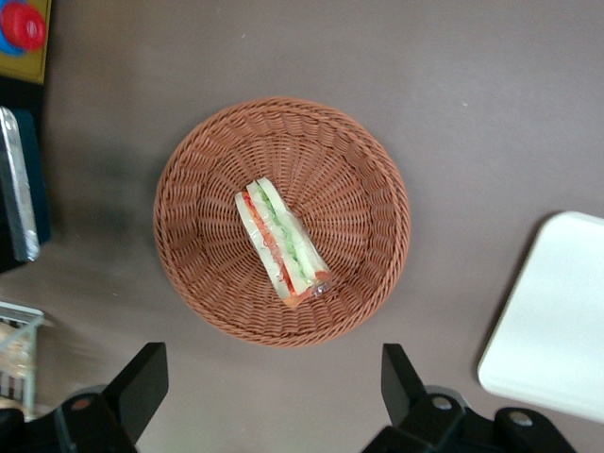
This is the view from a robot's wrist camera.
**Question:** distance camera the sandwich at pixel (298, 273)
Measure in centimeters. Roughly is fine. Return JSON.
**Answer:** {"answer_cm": 36}

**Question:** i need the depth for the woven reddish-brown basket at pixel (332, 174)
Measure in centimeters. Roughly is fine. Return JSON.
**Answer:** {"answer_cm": 44}

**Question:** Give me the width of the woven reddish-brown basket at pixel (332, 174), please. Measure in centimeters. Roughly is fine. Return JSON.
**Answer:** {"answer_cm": 29}

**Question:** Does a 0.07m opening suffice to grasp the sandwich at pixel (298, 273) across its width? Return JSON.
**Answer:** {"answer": true}

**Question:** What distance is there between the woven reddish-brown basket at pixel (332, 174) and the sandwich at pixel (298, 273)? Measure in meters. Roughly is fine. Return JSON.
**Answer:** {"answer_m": 0.14}

